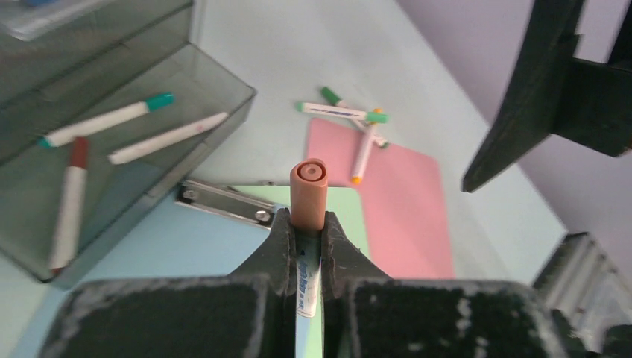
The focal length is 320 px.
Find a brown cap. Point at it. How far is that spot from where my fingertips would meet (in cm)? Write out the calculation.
Where the fingertips would meet: pixel (314, 218), depth ≈ 14.9 cm
Brown cap: pixel (308, 175), depth ≈ 10.3 cm
Forward = object depth - fingertip depth = 10.3 - 14.9 = -4.6 cm
Right of the fingertips ≈ -0.1 cm
Down from the fingertips ≈ -1.9 cm
Distance = √(forward² + right² + down²) = √((-4.6)² + (-0.1)² + (-1.9)²) = 5.0 cm
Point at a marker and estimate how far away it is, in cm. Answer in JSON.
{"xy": [95, 127], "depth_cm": 29.7}
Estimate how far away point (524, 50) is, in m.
0.170
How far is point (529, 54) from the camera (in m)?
0.167
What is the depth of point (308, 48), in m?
0.485
